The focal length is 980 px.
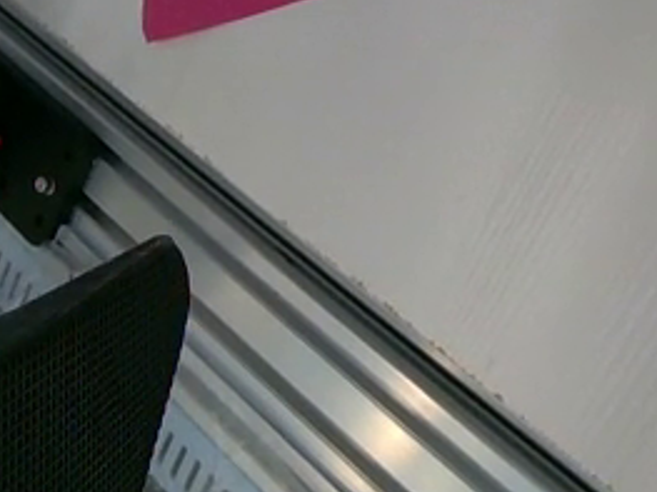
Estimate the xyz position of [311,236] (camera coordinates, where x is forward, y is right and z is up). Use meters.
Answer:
(0.449, -0.007, 0.005)

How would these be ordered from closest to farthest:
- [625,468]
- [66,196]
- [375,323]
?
[625,468], [375,323], [66,196]

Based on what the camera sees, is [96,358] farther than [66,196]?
No

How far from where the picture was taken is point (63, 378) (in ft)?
0.372

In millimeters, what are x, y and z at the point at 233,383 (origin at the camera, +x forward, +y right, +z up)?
(478, -42, -63)

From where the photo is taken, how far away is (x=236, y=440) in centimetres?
47.6

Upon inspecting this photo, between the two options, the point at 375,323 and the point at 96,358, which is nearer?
the point at 96,358

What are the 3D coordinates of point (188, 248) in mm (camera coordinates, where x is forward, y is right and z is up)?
(499, -67, 0)

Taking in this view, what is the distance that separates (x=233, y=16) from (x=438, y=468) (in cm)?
23.4

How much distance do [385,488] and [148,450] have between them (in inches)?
11.63

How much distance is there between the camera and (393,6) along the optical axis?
0.421 metres

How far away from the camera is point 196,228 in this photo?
1.632ft

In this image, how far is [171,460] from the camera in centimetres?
50.4

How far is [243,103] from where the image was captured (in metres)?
0.476

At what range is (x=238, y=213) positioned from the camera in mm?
481

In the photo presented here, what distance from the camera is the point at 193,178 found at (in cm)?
50.2

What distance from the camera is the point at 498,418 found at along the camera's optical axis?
0.391 meters

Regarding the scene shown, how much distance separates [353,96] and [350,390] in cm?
12.8

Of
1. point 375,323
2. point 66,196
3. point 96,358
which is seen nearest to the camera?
point 96,358

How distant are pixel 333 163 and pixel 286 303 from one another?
0.224 feet

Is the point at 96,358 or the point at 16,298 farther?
the point at 16,298

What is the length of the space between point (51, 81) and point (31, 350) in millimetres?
487

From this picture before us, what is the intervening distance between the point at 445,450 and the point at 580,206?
115 millimetres
